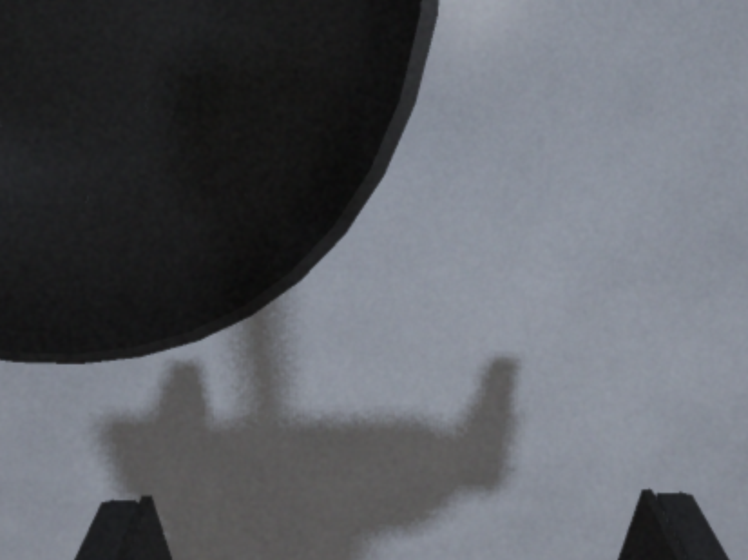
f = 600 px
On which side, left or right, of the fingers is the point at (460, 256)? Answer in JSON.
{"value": "right"}
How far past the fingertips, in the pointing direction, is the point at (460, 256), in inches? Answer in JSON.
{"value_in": 3.2}
